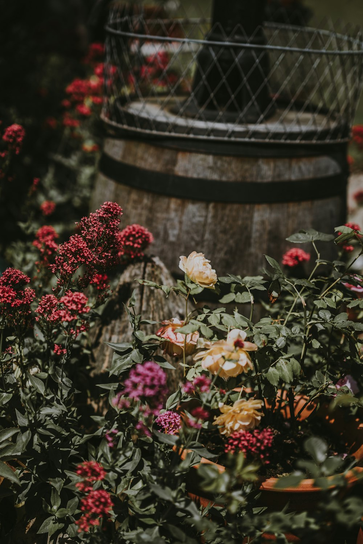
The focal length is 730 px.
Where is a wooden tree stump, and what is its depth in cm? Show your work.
Position in the image: (144, 307)
Edge pixels: (105, 373), (163, 263)
Size in the image = √((163 - 105)² + (373 - 263)²) = 124 px
Actual size ≈ 26.0 cm
Distance from the camera = focal length · actual size / size in the image = 730 · 26.0 / 124 = 153.1 cm
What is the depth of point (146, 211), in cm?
169.5
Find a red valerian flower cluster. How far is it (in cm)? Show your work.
Position in the image: (90, 247)
Edge pixels: (60, 286), (119, 207)
Size in the image = √((119 - 60)² + (286 - 207)²) = 99 px
Actual size ≈ 16.2 cm
Distance from the camera = focal length · actual size / size in the image = 730 · 16.2 / 99 = 119.5 cm
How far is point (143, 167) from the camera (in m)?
1.690
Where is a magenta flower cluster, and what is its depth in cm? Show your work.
Position in the image: (251, 443)
Edge pixels: (225, 443), (271, 444)
Size in the image = √((271 - 225)² + (444 - 443)²) = 46 px
Actual size ≈ 6.8 cm
Distance from the camera = focal length · actual size / size in the image = 730 · 6.8 / 46 = 107.9 cm
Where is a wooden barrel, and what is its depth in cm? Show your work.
Position in the image: (222, 198)
Edge pixels: (94, 191), (344, 204)
Size in the image = √((344 - 94)² + (204 - 191)²) = 250 px
Actual size ≈ 56.8 cm
Distance from the camera = focal length · actual size / size in the image = 730 · 56.8 / 250 = 165.9 cm
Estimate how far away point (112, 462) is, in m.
1.065
